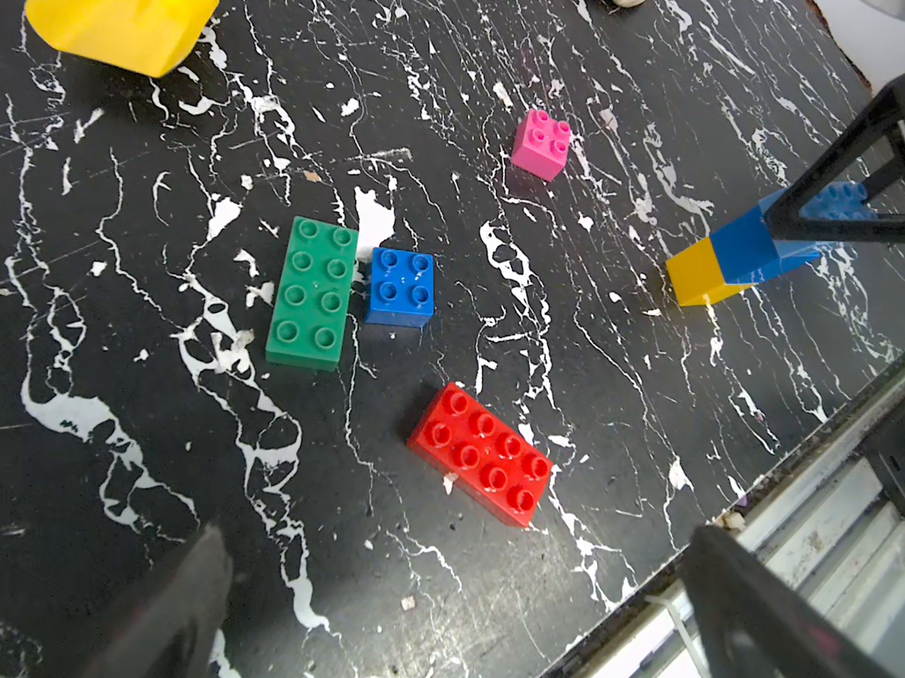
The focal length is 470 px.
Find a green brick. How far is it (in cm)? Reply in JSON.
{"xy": [313, 292], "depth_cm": 21.6}
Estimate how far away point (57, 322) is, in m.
0.19
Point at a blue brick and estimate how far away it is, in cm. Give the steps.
Position in the image: (400, 285)
Opposite edges: (399, 326), (404, 250)
Size in the image = √((404 - 399)² + (326 - 250)²) = 76 px
Physical size ≈ 3.6 cm
Distance = focal length × physical size / size in the image = 470 × 3.6 / 76 = 22.3 cm
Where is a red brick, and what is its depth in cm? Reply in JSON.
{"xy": [481, 453], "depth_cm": 21.7}
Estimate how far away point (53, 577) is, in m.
0.17
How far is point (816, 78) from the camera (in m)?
0.52
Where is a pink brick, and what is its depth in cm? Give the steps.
Position in the image: (541, 142)
Opposite edges: (529, 172), (555, 119)
Size in the image = √((555 - 529)² + (172 - 119)²) = 59 px
Physical size ≈ 3.7 cm
Distance = focal length × physical size / size in the image = 470 × 3.7 / 59 = 29.5 cm
